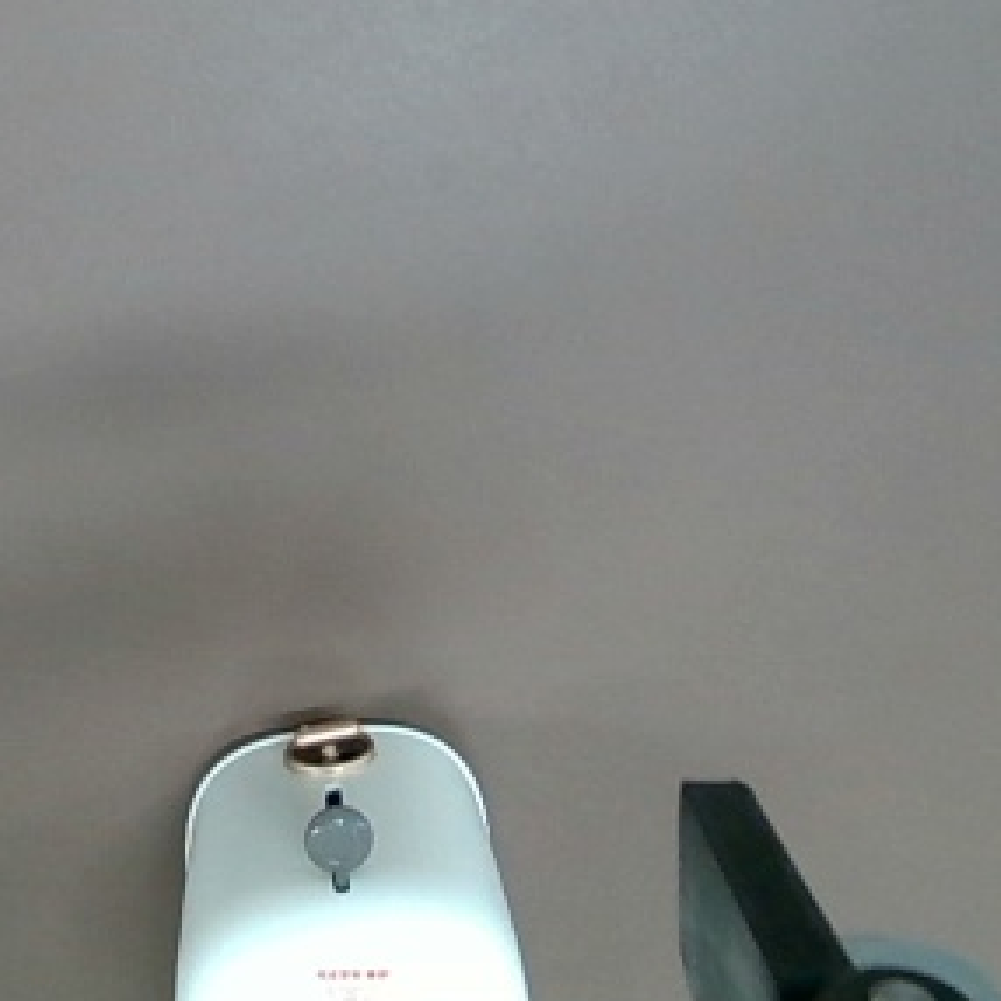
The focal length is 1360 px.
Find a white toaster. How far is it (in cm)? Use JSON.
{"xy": [358, 943], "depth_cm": 47.4}
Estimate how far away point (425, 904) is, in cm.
48.3
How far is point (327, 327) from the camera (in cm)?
60.4
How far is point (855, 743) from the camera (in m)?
0.642
